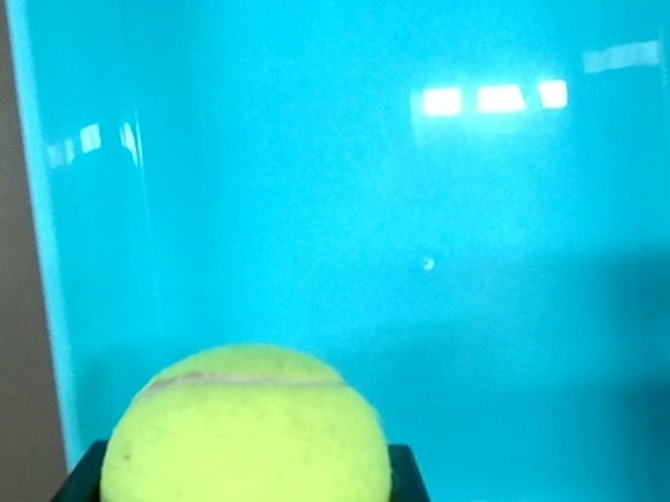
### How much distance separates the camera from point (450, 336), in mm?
around 287 mm

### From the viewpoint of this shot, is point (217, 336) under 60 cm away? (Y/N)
Y

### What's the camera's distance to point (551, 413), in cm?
around 29.7 cm

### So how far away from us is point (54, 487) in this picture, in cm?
around 27.0 cm

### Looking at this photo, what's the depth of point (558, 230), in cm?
around 28.9 cm

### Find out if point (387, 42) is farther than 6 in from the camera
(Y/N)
Y

